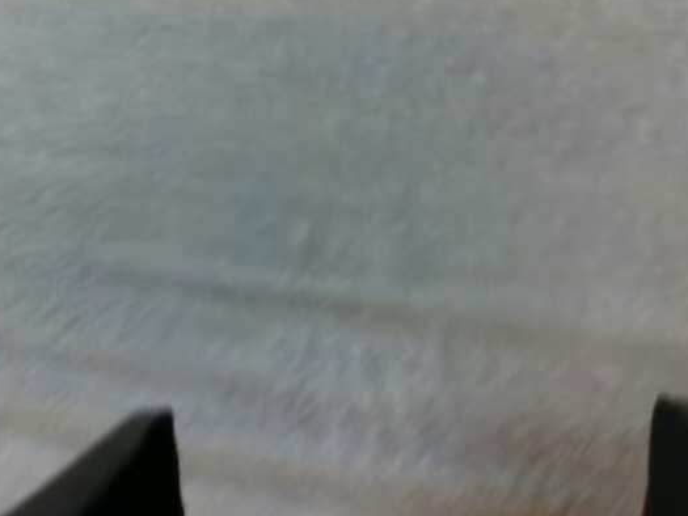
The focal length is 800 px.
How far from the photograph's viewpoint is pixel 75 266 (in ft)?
1.294

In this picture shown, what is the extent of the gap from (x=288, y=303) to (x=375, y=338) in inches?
1.72

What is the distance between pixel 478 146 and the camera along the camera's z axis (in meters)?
0.361

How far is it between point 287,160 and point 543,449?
0.577 feet

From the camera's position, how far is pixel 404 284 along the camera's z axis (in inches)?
13.75

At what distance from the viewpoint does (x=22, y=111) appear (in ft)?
1.428

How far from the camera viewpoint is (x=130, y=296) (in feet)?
1.251

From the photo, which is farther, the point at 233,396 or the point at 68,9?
the point at 68,9

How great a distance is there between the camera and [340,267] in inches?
14.14

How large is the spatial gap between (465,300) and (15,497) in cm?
21.9

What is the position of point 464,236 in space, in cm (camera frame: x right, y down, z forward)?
(5.3, -1.0, 34.9)

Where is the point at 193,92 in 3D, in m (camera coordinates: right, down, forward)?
(-0.077, -0.085, 0.410)

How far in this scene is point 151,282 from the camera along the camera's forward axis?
38.1 cm

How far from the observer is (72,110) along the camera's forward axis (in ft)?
1.400

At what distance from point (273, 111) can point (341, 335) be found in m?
0.120

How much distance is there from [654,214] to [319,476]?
0.583 ft

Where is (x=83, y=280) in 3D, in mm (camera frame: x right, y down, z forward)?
(-125, 11, 391)

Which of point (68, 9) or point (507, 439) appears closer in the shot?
point (507, 439)

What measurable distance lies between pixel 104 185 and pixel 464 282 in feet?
0.620

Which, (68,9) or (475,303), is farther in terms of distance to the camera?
(68,9)

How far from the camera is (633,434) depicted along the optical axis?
30.8cm
